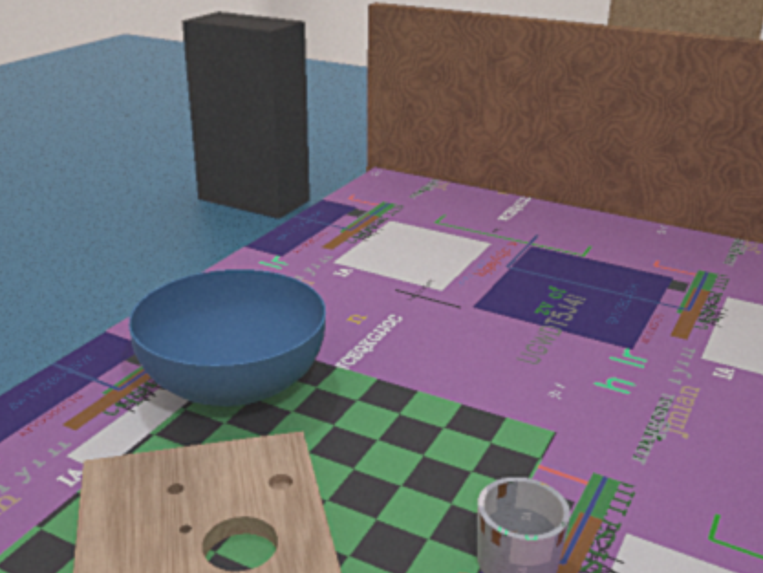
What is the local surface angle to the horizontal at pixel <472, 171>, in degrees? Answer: 90°
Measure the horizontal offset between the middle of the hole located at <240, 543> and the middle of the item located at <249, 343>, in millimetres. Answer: 186 millimeters
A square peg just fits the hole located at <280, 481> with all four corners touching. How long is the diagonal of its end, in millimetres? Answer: 15 millimeters
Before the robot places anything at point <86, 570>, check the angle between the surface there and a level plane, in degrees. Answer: 0°
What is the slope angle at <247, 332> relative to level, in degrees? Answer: 39°
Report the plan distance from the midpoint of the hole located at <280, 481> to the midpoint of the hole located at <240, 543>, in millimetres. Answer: 56 millimeters
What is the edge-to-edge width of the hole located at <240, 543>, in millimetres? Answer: 44 millimeters
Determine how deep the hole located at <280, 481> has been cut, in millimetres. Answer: 7 millimeters
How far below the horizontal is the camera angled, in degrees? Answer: 28°
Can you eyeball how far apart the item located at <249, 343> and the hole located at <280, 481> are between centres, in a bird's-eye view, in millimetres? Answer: 139 millimeters
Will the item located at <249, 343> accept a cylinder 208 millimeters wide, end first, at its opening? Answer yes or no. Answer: no
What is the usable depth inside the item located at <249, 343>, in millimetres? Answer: 59 millimeters
